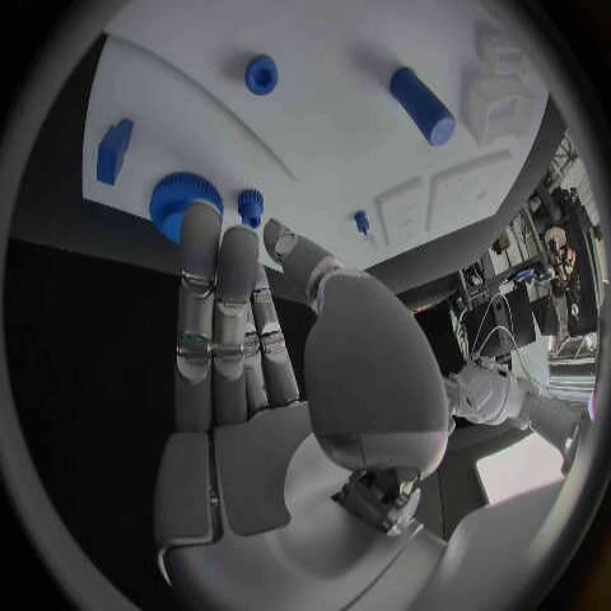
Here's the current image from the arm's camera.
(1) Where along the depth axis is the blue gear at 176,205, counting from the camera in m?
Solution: 0.096
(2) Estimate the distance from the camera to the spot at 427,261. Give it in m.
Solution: 0.346
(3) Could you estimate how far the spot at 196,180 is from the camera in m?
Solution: 0.095
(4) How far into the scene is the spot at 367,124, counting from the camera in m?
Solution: 0.082
